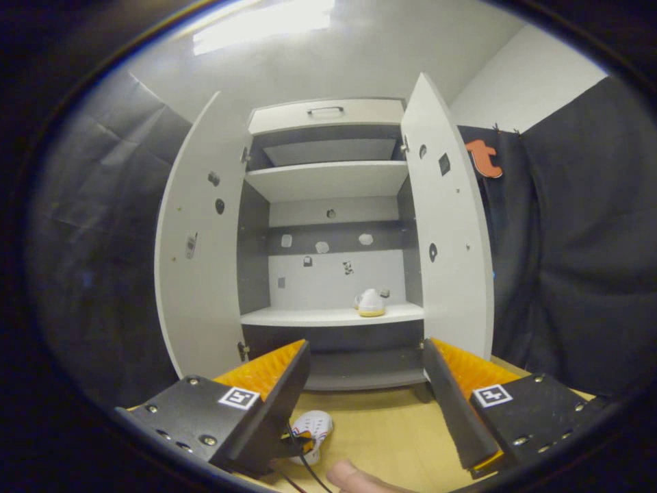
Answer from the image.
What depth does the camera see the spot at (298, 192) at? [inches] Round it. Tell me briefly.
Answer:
I'd estimate 31 inches.
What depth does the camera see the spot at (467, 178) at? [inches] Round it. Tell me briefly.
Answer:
I'd estimate 10 inches.
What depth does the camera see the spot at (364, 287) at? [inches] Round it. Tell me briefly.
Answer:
I'd estimate 31 inches.
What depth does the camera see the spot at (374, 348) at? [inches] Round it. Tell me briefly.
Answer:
I'd estimate 26 inches.
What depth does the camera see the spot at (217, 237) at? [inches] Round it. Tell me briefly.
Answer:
I'd estimate 20 inches.
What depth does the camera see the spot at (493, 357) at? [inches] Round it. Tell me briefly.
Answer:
I'd estimate 19 inches.
